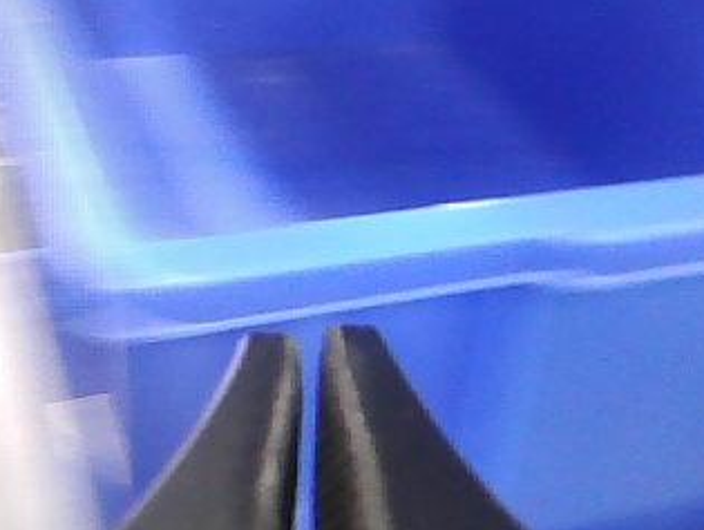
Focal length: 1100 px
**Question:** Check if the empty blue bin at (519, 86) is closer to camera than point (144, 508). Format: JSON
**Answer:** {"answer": false}

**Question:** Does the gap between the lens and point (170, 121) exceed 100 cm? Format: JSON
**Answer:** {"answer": false}

